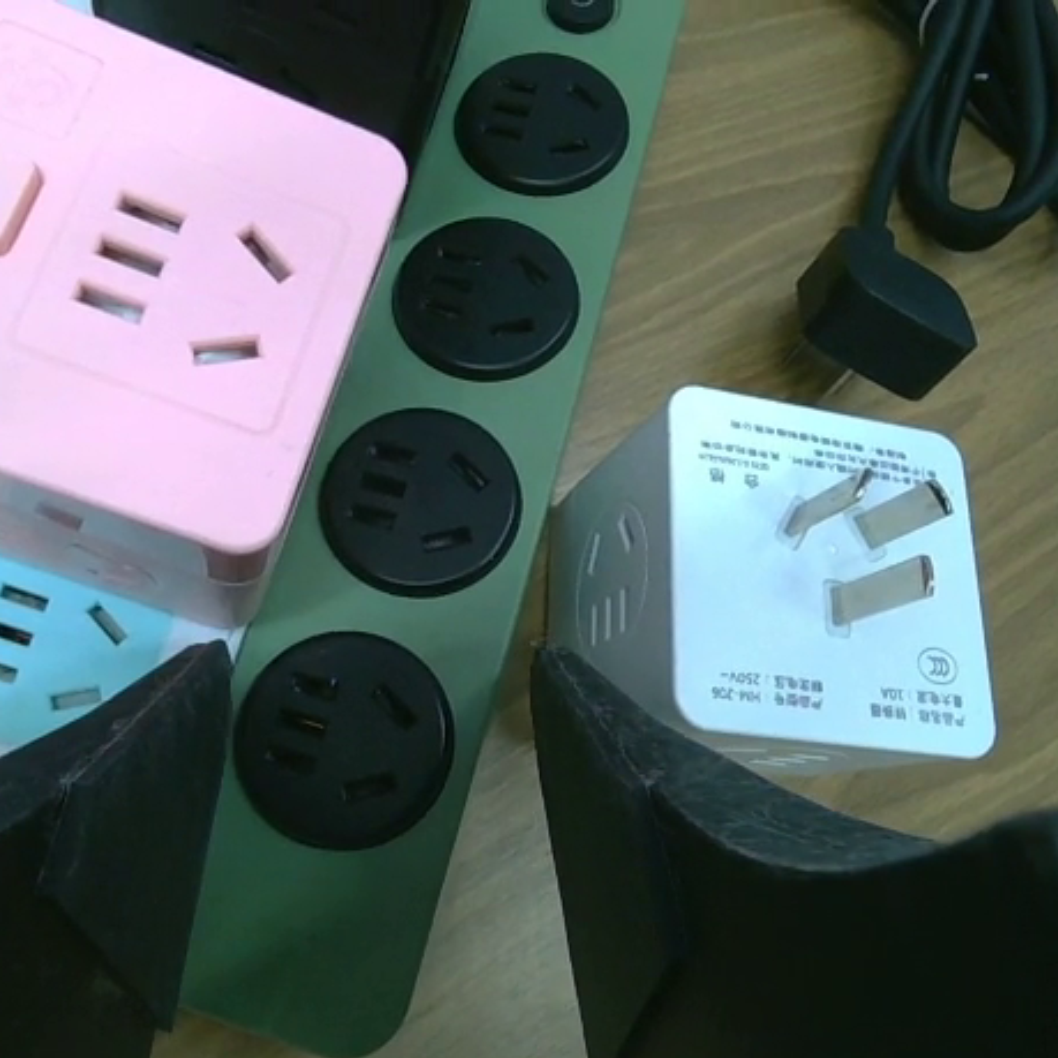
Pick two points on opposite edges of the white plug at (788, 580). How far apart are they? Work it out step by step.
Real size: about 7.8 cm
Endpoints: (552, 580), (978, 580)
Size in pixels = 978 - 552 = 426 px
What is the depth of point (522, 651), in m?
0.198
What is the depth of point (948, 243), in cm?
24.4
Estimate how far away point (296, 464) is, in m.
0.104
